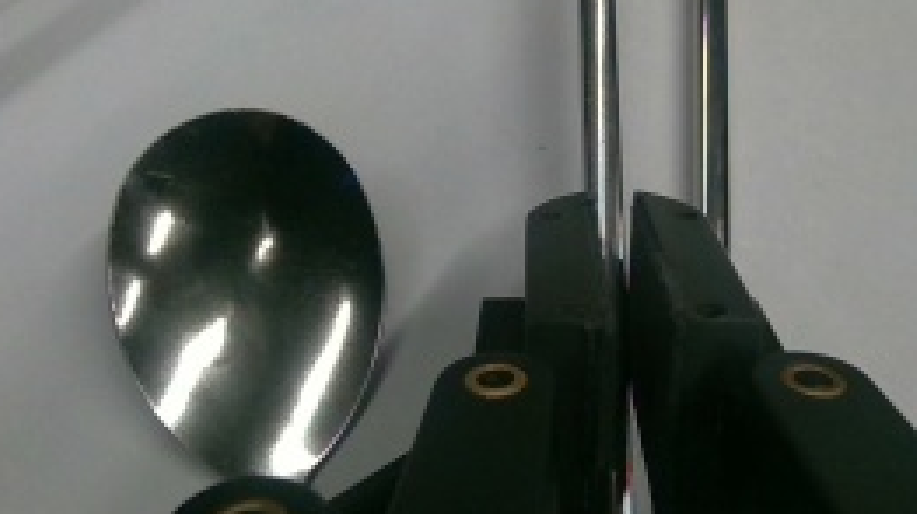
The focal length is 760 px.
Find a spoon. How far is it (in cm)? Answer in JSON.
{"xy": [246, 253], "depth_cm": 10.5}
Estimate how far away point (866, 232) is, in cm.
13.6
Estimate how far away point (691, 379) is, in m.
0.077
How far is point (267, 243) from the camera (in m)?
0.105
